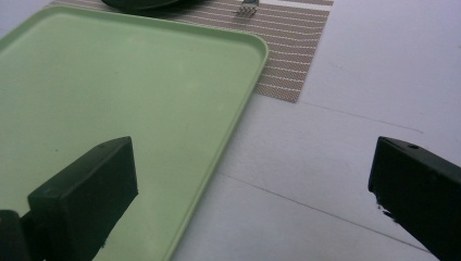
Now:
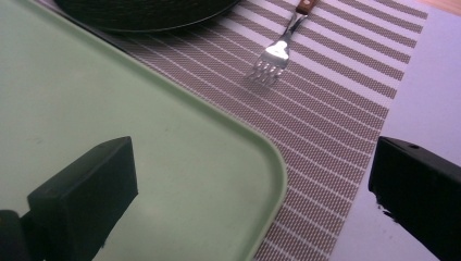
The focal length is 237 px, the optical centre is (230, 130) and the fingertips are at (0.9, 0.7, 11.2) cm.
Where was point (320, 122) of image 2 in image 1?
[285, 27]
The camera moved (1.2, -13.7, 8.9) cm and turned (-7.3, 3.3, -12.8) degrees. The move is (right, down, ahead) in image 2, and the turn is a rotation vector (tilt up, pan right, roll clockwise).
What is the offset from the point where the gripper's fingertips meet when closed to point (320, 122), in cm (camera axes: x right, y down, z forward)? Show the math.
Same point in image 1: (285, 27)
Lens distortion: small
Corrected for the turn = (285, 27) rotated by (7.3, -3.3, 12.8) degrees = (300, 5)
Disparity in y = 5 - 122 = -117 px
Pixels from centre = 5 - 130 = -125 px
Depth = (focal length × move down - pixels from centre × move ahead) / disparity = (237 × (-13.7) - (-125) × 8.9) / (-117) = (-3246.9 - (-1112.5)) / (-117) = -2134.4 / (-117) = 18.2 cm
Right of the camera = (x - centre x) × depth / focal length = (320 - 230) × 18.2 / 237 = 6.9 cm
Down from the camera = (y - centre y) × depth / focal length = (122 - 130) × 18.2 / 237 = -0.6 cm
Offset = (right, down, depth) - fingertips = (6.9, -0.6, 18.2) - (0.9, 0.7, 11.2) = (6.0, -1.3, 7.0) cm
Between the fingers? no
